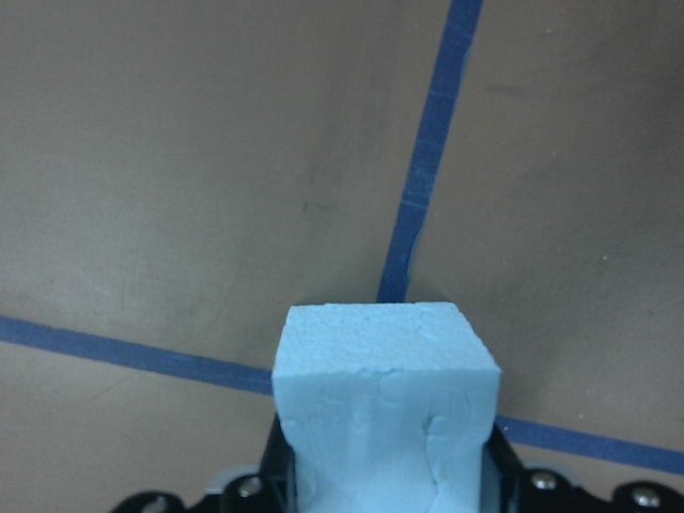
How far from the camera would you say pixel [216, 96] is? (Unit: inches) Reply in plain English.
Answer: Relative to the camera, pixel [216, 96] sits at a depth of 6.4 inches.
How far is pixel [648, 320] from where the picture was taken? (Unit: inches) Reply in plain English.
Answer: The distance between the lens and pixel [648, 320] is 7.1 inches.
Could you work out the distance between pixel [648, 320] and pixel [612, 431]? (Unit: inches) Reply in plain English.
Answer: The 3D distance between pixel [648, 320] and pixel [612, 431] comes to 1.8 inches.
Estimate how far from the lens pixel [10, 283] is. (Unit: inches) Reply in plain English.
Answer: Pixel [10, 283] is at a depth of 6.9 inches.
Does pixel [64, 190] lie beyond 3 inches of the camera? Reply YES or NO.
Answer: YES
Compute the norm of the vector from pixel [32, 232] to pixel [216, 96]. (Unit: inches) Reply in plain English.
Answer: The straight-line distance between pixel [32, 232] and pixel [216, 96] is 3.1 inches.
